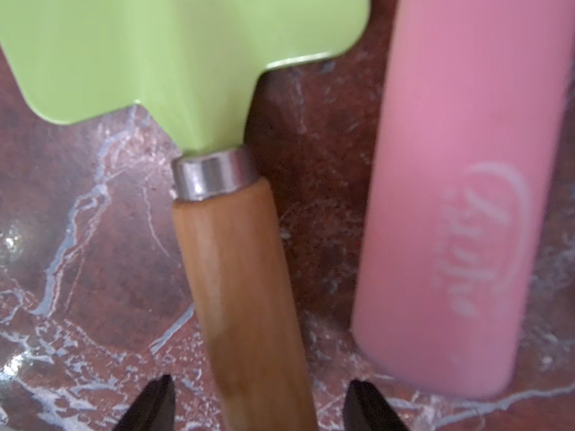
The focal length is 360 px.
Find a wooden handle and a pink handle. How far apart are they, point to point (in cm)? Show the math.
Wooden handle: at (245, 289), depth ~ 7.5 cm
Pink handle: at (465, 146), depth ~ 4.8 cm
Offset in the image plane ~ 3.9 cm
Depth offset = 7.5 - 4.8 = 2.7 cm
Distance = sqrt(offset in the image plane**2 + depth offset**2) = sqrt(3.9**2 + 2.7**2) = 4.7 cm
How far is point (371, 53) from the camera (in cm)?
7.4
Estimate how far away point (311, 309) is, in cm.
10.3
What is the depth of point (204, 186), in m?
0.07
